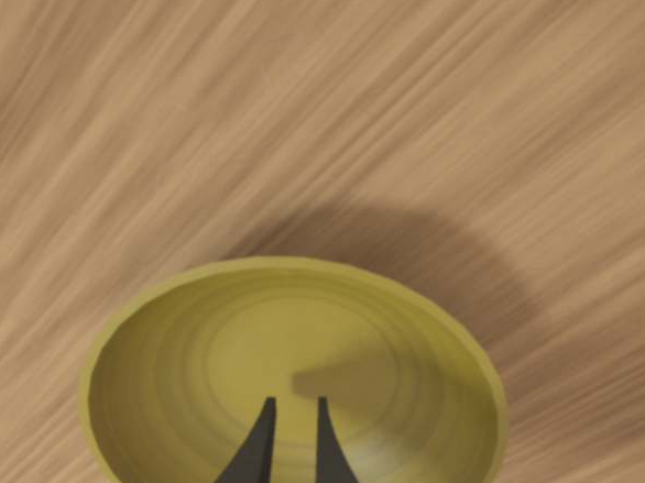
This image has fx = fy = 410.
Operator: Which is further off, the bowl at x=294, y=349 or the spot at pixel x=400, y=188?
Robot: I'd go with the bowl at x=294, y=349.
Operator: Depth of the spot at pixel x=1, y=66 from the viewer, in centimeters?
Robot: Around 11.5 centimeters.
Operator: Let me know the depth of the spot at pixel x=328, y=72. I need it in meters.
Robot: Maybe 0.110 meters.
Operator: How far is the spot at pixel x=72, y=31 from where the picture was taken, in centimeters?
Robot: Roughly 11.0 centimeters.
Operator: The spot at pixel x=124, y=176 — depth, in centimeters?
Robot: 12.6 centimeters, roughly.
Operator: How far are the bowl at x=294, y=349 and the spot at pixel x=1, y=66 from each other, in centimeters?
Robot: 12.0 centimeters
